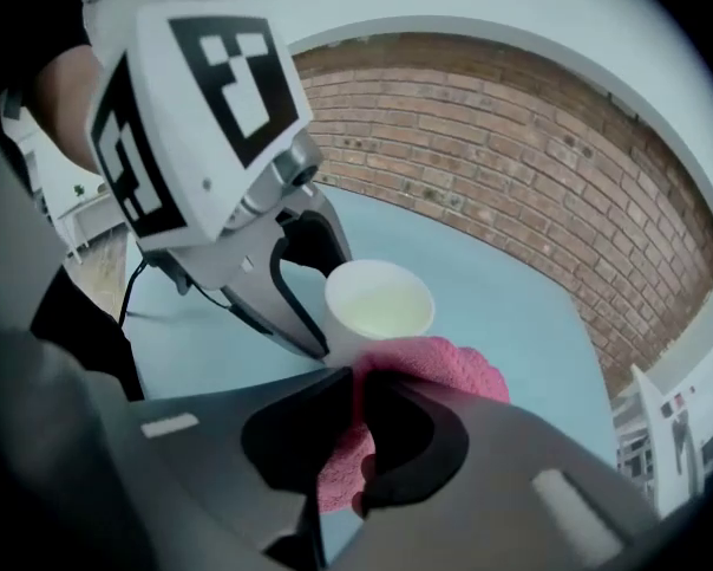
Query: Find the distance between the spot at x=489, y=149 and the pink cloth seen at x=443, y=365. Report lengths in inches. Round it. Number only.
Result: 26
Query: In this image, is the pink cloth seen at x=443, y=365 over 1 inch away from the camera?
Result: Yes.
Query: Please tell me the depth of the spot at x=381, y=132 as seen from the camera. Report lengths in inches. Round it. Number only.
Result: 21
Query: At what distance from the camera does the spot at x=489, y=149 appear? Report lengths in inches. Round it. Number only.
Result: 15
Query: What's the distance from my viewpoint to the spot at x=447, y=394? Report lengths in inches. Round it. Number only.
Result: 3
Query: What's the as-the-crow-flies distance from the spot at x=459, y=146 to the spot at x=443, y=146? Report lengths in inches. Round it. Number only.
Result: 2
